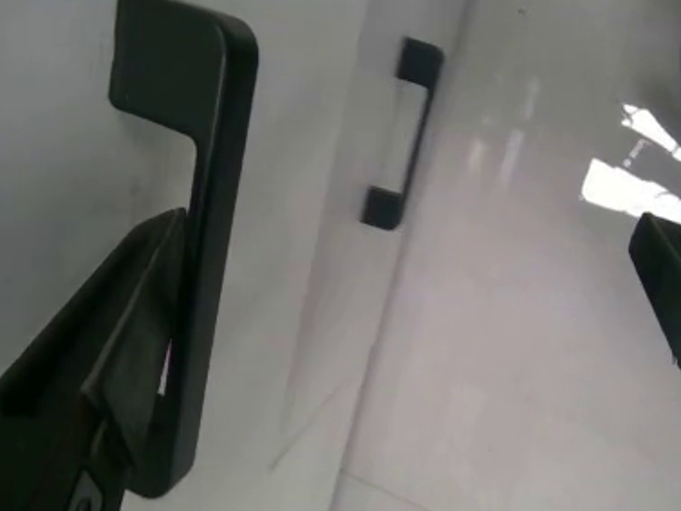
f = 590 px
In this image, the depth of the spot at (392, 100) is roughly 33 centimetres.
In this image, the depth of the spot at (631, 210) is roughly 49 centimetres.
In this image, the depth of the spot at (519, 293) is roughly 54 centimetres.
